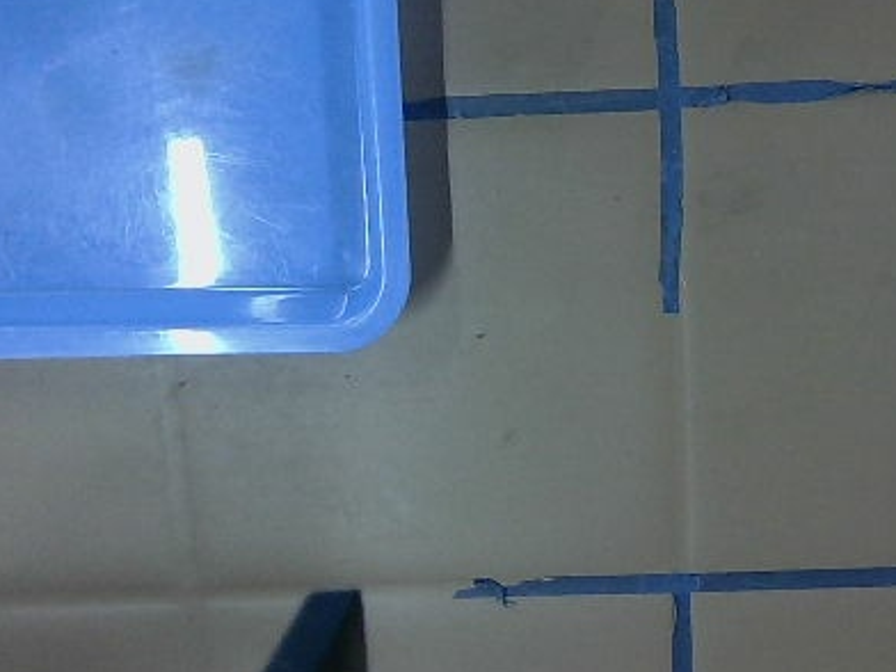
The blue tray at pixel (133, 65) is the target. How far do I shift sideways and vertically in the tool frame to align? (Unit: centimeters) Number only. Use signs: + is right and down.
-23, -9
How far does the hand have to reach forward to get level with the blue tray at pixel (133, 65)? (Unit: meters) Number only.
0.34
